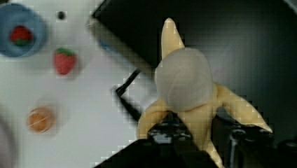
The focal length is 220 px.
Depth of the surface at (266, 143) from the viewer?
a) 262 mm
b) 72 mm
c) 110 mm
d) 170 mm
c

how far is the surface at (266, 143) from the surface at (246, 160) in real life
14 mm

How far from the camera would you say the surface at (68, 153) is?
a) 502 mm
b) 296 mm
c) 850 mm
a

